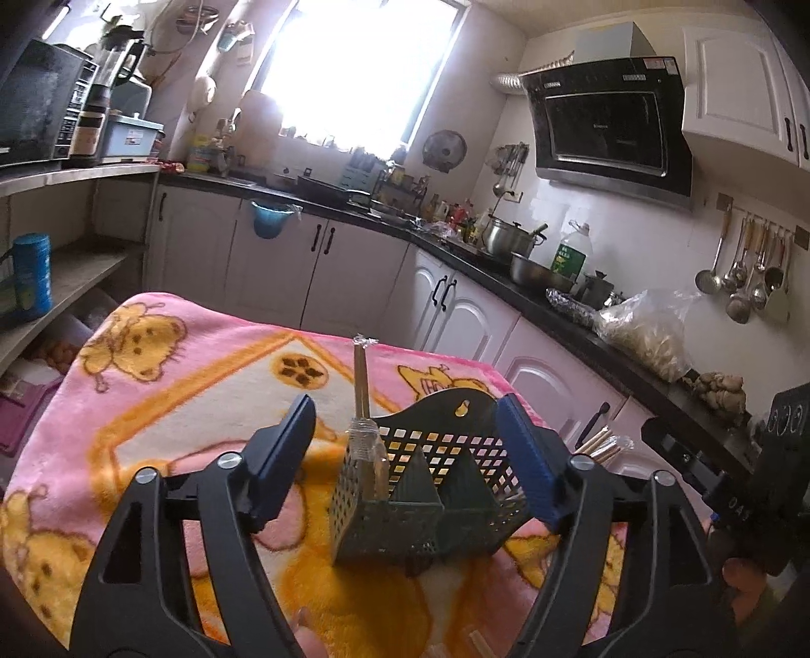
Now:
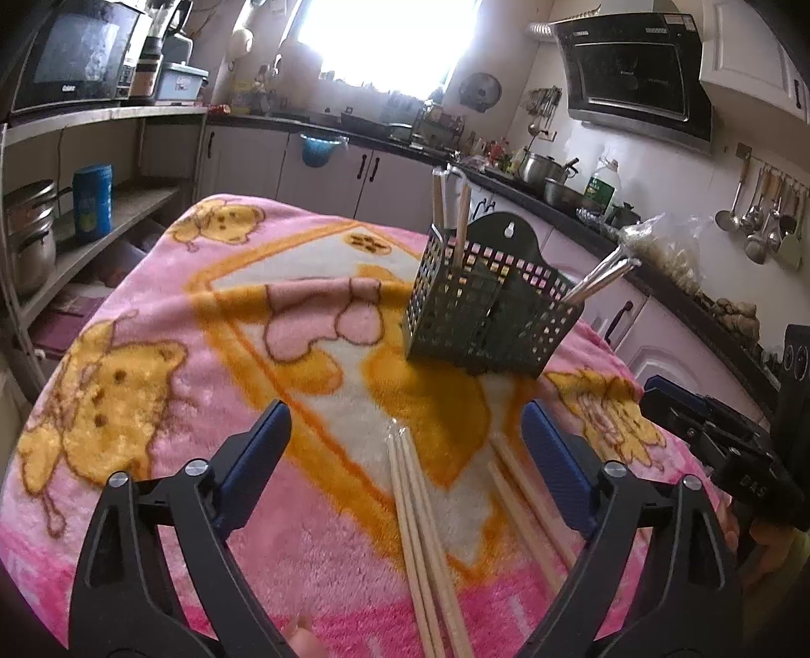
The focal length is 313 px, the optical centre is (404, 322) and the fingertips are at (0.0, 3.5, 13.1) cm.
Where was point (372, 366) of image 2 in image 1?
[291, 580]
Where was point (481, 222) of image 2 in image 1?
[427, 401]
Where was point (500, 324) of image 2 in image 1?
[448, 522]
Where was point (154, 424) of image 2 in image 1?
out of view
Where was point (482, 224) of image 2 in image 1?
[428, 403]
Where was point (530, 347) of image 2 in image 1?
[481, 537]
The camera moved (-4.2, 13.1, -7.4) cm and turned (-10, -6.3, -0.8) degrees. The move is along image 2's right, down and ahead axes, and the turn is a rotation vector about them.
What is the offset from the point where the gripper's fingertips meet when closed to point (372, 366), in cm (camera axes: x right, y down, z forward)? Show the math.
In image 1: (291, 580)
Lens distortion: too large to triangulate
Depth ≈ 29.0 cm
Right of the camera = (x − centre x) × depth ÷ focal length = (372 − 404) × 29.0 ÷ 313 = -3.0 cm
Down from the camera = (y − centre y) × depth ÷ focal length = (366 − 322) × 29.0 ÷ 313 = 4.1 cm
Offset = (right, down, depth) − fingertips = (-3.0, 4.1, 29.0) − (0.0, 3.5, 13.1) = (-3.0, 0.6, 15.9) cm
Between the fingers? no
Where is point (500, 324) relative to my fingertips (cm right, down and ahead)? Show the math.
In image 1: (448, 522)
Lens distortion: too large to triangulate
Depth ≈ 31.0 cm
Right of the camera ≈ 9.9 cm
Down from the camera ≈ 0.1 cm
Offset = (right, down, depth) − fingertips = (9.9, 0.1, 31.0) − (0.0, 3.5, 13.1) = (9.9, -3.4, 17.9) cm
Between the fingers? no
